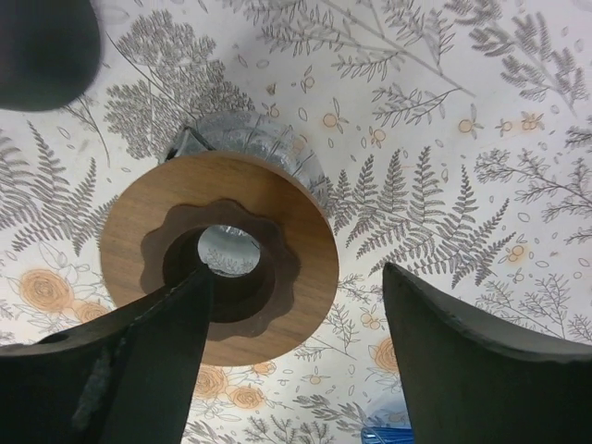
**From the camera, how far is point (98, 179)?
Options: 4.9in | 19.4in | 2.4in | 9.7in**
9.7in

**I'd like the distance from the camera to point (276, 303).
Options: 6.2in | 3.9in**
6.2in

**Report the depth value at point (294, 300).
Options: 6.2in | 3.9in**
6.2in

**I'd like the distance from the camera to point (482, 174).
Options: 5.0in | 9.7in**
9.7in

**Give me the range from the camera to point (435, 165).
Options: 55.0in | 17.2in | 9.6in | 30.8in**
9.6in

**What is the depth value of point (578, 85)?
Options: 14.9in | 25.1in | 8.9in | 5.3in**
8.9in

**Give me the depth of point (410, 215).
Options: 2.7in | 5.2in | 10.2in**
10.2in

